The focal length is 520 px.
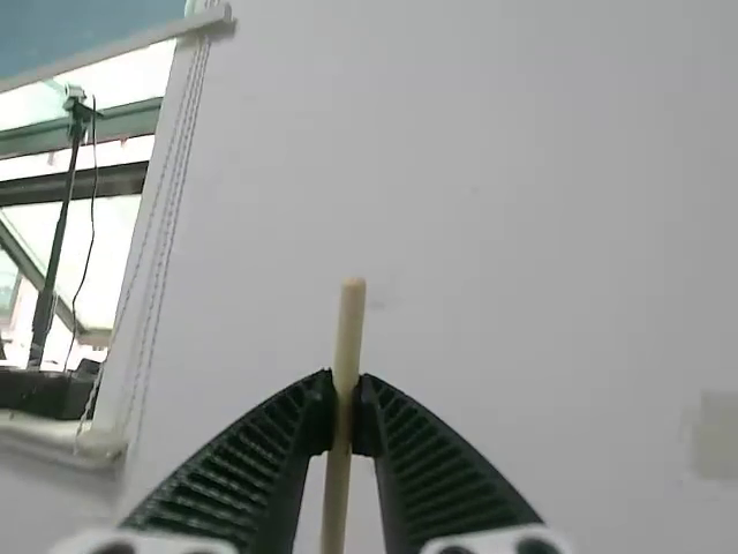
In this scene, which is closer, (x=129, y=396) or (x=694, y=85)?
(x=694, y=85)

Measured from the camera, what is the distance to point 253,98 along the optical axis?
23.79 inches

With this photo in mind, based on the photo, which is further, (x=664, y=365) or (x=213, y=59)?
(x=213, y=59)

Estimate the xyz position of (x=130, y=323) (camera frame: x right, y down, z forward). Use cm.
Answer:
(-27.5, 6.2, 61.7)

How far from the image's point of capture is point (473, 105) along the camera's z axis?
473mm

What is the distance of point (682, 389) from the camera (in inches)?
13.57

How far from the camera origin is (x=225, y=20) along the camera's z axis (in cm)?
65.8

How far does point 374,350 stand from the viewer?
46.4 cm

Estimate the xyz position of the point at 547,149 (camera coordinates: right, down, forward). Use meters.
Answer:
(0.148, -0.099, 0.427)

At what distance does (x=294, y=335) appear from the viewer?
0.511 meters

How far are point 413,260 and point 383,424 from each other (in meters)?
0.363

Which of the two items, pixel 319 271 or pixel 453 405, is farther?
pixel 319 271

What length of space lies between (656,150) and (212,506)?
0.404 meters

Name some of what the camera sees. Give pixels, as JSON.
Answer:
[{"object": "held chopstick", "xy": [348, 335]}]

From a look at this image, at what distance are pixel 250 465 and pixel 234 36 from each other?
0.656m

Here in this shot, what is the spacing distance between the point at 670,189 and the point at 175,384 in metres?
0.493

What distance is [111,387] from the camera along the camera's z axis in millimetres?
598

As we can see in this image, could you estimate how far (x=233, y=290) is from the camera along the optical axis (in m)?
0.558
